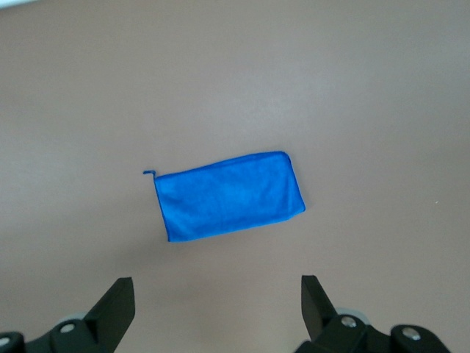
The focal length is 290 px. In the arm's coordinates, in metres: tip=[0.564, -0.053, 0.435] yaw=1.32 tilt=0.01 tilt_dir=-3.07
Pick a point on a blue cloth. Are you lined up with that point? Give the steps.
Blue cloth: at (247, 191)
Going straight down, the gripper lands at: (230, 184)
Offset right in the picture ~ 0.035 m
Offset up in the picture ~ -0.016 m
Picture right, in the arm's axes = (cos(yaw), sin(yaw)) = (cos(1.32), sin(1.32)) = (0.248, 0.969)
Picture up, in the arm's axes = (-sin(yaw), cos(yaw)) = (-0.969, 0.248)
Move = offset right * picture right + offset up * picture up = 0.035 * (0.248, 0.969) + (-0.016) * (-0.969, 0.248) = (0.024, 0.030) m
Target = tip + move = (0.564, -0.053) + (0.024, 0.030) = (0.588, -0.023) m
Distance to move = sqrt(0.024**2 + 0.030**2) = 0.038 m
Lined up (within 0.02 m)? 0.038 >= 0.02, so no
